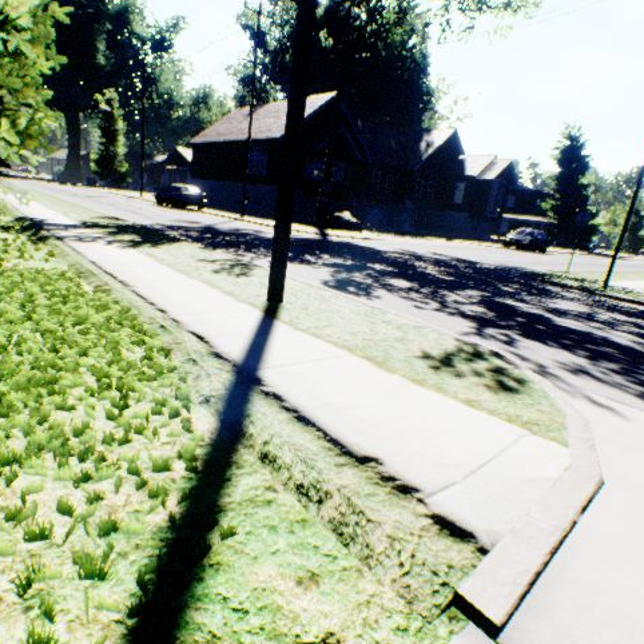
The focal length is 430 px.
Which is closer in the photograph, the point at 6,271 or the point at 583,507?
the point at 583,507

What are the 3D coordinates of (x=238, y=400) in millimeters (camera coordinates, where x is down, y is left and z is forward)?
(539, 581, 2894)

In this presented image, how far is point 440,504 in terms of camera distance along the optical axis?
2.18 metres

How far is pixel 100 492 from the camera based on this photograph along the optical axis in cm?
197

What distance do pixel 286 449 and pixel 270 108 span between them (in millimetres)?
43030

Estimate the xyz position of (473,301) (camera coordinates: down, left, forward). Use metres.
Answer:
(-0.40, -2.97, 8.73)

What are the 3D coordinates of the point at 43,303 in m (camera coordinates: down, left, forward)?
(-0.20, 3.06, 4.48)

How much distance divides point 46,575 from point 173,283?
5.00 metres

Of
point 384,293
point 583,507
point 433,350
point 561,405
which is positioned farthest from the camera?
point 384,293

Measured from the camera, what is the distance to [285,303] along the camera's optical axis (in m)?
5.84

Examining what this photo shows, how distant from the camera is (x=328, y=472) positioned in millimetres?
2276

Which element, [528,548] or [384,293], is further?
[384,293]

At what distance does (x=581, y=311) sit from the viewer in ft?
30.4

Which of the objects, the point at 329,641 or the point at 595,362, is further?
the point at 595,362

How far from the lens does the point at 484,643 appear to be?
1.58 m

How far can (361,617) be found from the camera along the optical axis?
1.59 m

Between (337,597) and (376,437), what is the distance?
3.76 ft

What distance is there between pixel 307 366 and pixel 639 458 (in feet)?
7.98

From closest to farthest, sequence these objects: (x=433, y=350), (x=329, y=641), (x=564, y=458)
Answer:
(x=329, y=641)
(x=564, y=458)
(x=433, y=350)

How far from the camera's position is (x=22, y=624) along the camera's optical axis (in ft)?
4.36

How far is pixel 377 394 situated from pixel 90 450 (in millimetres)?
2028

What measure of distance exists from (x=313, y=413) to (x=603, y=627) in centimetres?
173

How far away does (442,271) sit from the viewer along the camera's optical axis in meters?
13.0
